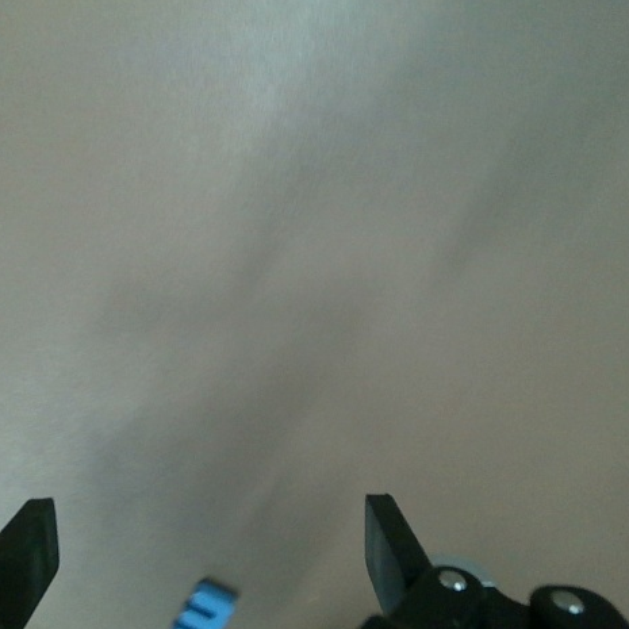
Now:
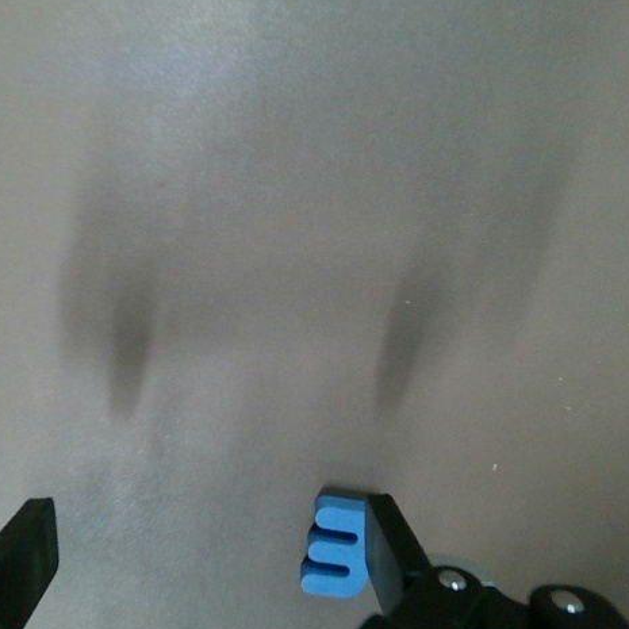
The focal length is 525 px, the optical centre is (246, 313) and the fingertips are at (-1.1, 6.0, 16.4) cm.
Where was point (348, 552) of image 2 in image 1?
[206, 623]
